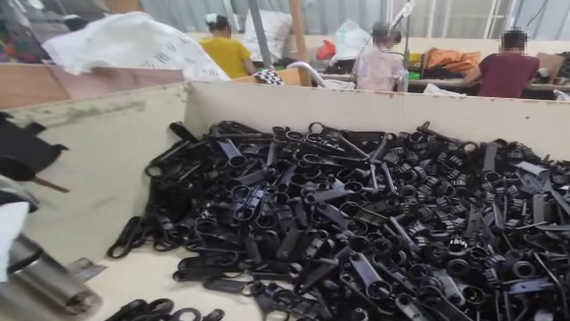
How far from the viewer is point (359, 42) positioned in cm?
269.8

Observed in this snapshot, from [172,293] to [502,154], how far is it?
60.6 centimetres

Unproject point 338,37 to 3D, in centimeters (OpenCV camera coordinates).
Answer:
(49.9, -134.8, 290.0)

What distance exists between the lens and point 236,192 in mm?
566

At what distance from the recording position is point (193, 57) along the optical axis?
0.886m

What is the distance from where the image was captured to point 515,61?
1.853 m

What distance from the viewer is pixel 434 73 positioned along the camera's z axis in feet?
8.103

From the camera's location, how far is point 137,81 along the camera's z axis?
0.773m

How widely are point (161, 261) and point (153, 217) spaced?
114mm

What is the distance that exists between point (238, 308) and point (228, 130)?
1.417ft

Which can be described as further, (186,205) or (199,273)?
(186,205)

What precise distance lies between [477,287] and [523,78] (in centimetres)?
231.1

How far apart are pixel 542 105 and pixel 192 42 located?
2.533 ft

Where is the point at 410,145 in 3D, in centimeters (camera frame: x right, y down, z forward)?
(22.4, -4.1, 53.0)

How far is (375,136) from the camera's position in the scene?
22.49 inches

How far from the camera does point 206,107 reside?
2.393 ft

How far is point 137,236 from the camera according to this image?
1.918 ft

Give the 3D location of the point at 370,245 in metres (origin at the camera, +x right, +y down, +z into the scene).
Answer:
(0.116, 0.157, 0.393)

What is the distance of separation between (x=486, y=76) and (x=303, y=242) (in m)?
2.275

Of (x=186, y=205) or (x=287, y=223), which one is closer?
(x=287, y=223)
